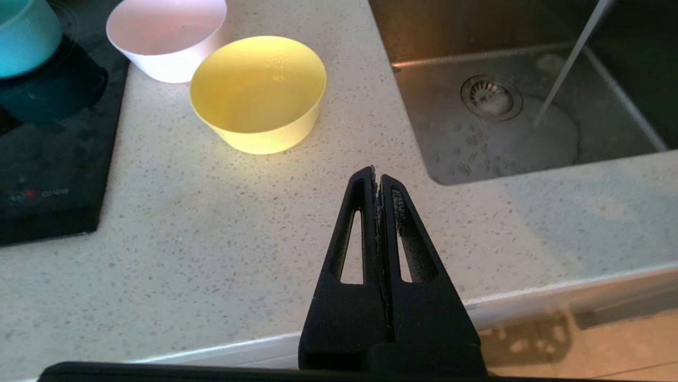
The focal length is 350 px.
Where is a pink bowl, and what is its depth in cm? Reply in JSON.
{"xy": [166, 31], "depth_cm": 39.0}
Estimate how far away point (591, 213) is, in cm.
28.6
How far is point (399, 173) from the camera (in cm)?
31.1
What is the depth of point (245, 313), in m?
0.250
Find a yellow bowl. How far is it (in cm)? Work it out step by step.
Position in the image: (259, 92)
Endpoints: (217, 48), (309, 133)
Span in pixels = sqrt((309 - 217)^2 + (133 - 48)^2) = 125 px
Actual span ≈ 12.1 cm
Distance = focal length * actual span / span in pixels = 350 * 12.1 / 125 = 33.9 cm
